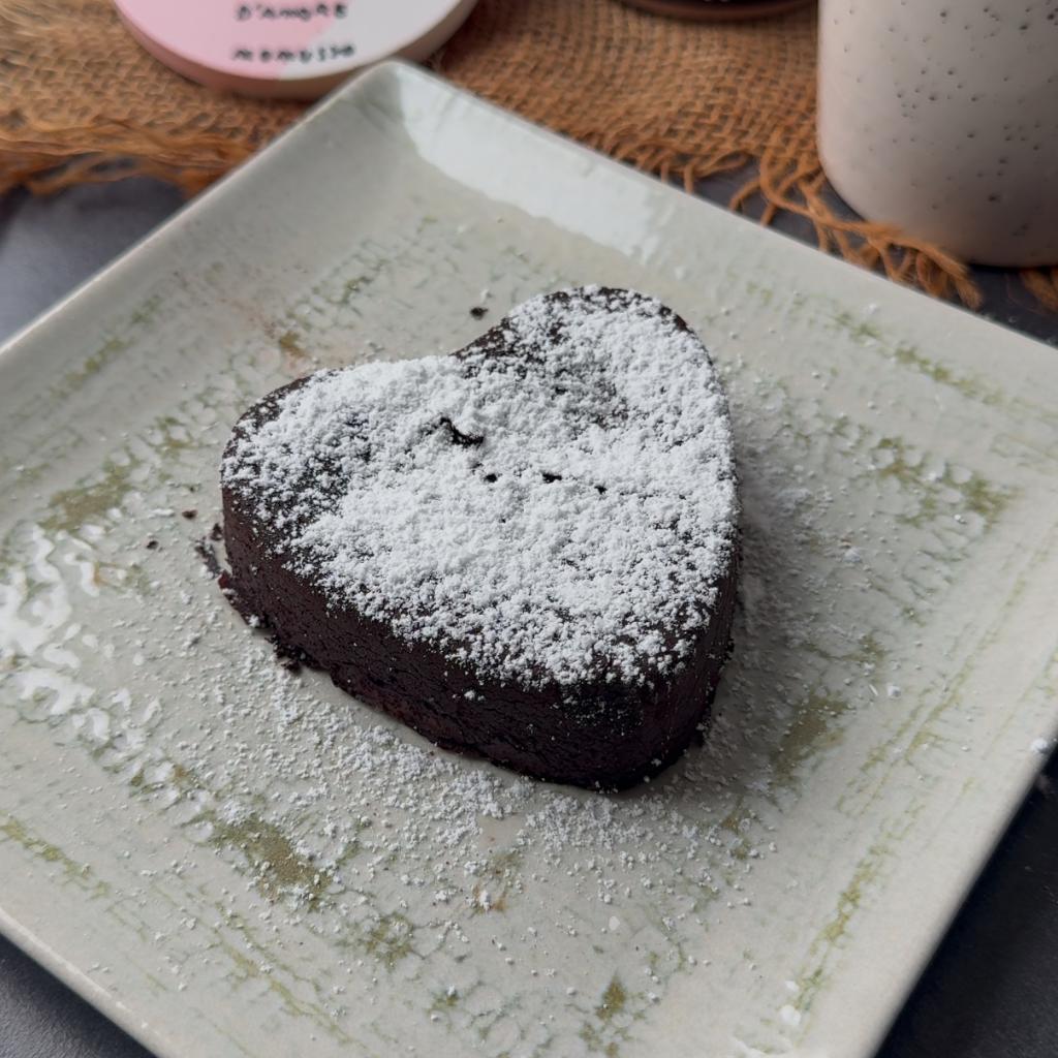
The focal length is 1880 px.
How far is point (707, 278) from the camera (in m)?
0.402
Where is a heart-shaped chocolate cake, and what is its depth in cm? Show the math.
Pixel: (504, 536)
Opposite edges: (225, 494), (734, 566)
Size in the image = sqrt((734 - 225)^2 + (566 - 494)^2) = 514 px
Actual size: about 9.3 cm
Distance = focal length * actual size / size in the image = 1880 * 9.3 / 514 = 34.0 cm
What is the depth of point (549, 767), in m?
0.339
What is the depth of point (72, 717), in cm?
34.4
